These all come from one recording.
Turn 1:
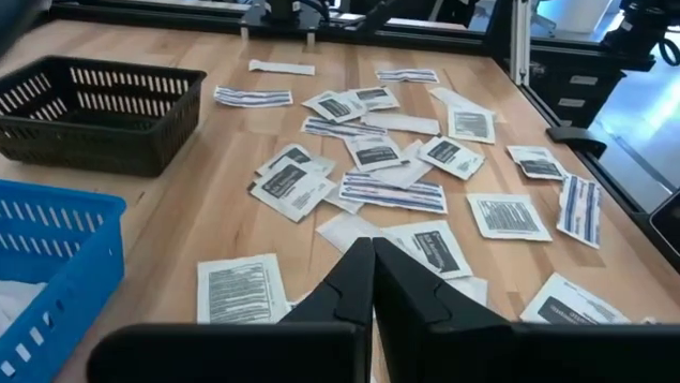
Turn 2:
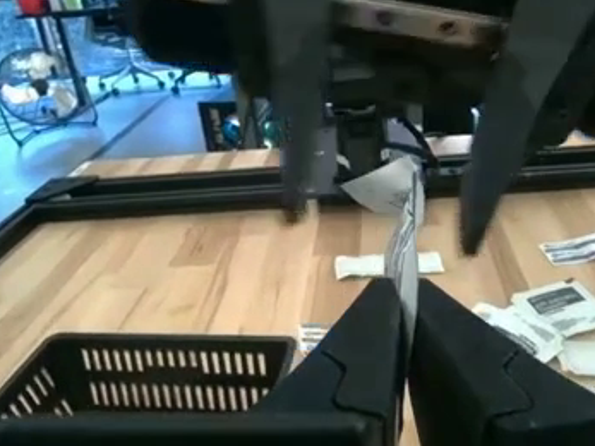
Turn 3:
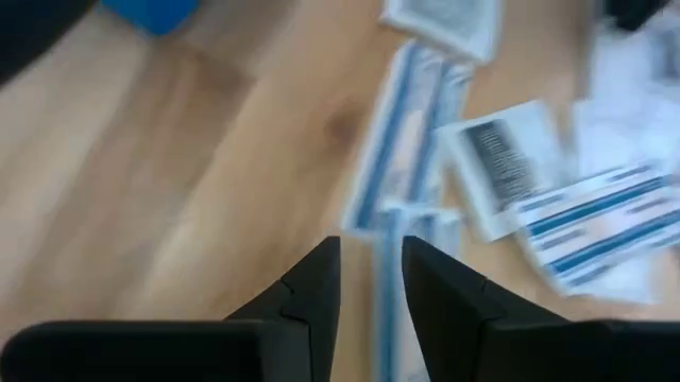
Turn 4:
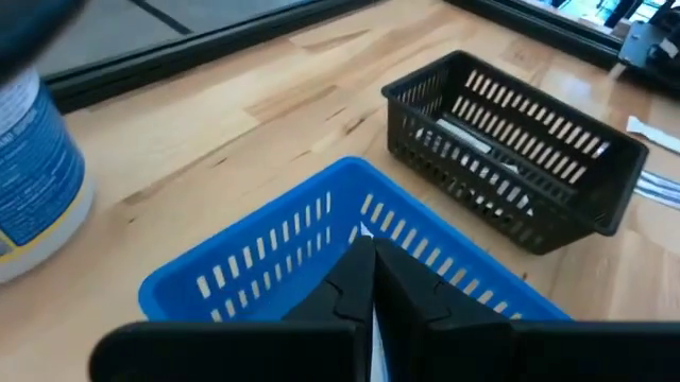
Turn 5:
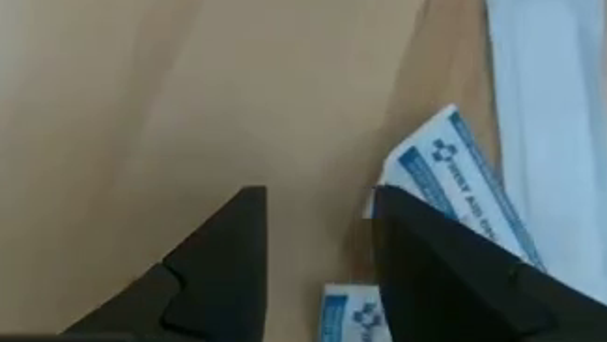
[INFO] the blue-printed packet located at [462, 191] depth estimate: 11.3cm
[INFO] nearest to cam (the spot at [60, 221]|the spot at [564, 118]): the spot at [60, 221]
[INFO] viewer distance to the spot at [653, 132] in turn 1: 218.2cm
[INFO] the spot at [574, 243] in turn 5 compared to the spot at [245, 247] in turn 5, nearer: the spot at [245, 247] in turn 5
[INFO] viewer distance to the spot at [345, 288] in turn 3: 10.2cm
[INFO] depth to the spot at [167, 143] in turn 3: 10.1cm
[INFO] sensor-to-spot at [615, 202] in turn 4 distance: 19.3cm
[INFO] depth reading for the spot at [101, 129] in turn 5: 10.0cm
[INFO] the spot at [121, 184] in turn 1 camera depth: 27.9cm
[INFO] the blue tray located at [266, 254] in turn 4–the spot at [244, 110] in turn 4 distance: 15.8cm
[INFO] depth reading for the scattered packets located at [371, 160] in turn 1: 32.7cm
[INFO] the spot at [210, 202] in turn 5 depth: 10.5cm
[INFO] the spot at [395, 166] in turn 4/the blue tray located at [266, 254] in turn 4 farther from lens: the spot at [395, 166] in turn 4
